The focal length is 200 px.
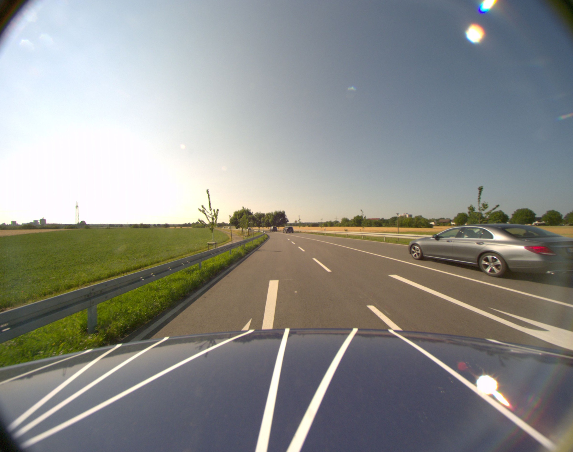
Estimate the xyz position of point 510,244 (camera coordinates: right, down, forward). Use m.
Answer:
(5.99, 0.43, 5.40)

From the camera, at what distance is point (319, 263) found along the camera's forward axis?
357 inches

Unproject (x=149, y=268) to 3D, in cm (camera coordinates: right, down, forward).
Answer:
(-1275, 370, 1857)

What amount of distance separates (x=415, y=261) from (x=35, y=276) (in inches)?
971

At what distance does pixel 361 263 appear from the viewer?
876cm

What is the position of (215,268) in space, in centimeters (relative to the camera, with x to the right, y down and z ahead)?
(-279, 156, 781)

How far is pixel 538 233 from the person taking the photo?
15.5ft

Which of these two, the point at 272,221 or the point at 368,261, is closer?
the point at 368,261

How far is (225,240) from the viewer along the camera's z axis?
4871cm

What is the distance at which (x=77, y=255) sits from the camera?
2404cm

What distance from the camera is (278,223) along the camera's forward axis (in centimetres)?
7959

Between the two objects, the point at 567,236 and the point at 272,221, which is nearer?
the point at 567,236

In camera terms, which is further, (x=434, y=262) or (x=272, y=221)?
(x=272, y=221)

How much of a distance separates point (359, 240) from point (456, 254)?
1408 centimetres

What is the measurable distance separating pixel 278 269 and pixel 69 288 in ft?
47.2

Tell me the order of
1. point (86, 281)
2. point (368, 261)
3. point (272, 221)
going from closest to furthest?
point (368, 261) → point (86, 281) → point (272, 221)

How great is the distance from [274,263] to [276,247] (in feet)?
25.2

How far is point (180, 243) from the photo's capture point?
38073 mm

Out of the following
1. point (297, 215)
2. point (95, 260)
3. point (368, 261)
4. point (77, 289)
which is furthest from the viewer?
point (297, 215)

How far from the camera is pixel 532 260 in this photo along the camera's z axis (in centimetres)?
449

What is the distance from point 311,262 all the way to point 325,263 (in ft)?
2.29

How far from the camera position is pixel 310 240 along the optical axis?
23367 millimetres

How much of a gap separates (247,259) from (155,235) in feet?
241
